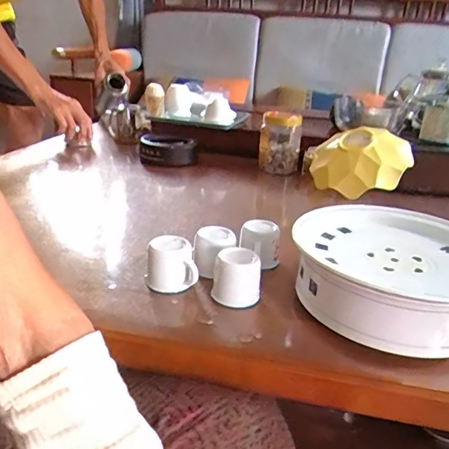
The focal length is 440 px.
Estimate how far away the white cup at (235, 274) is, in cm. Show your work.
Endpoints: (235, 246), (235, 309)
True size ~ 7.0 cm
Apparent size = 309 - 246 = 63 px
Depth = focal length * true size / apparent size = 440 * 7.0 / 63 = 48.9 cm
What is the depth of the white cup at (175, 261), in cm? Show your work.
Endpoints: (170, 235), (170, 294)
True size ~ 6.8 cm
Apparent size = 294 - 235 = 59 px
Depth = focal length * true size / apparent size = 440 * 6.8 / 59 = 50.7 cm
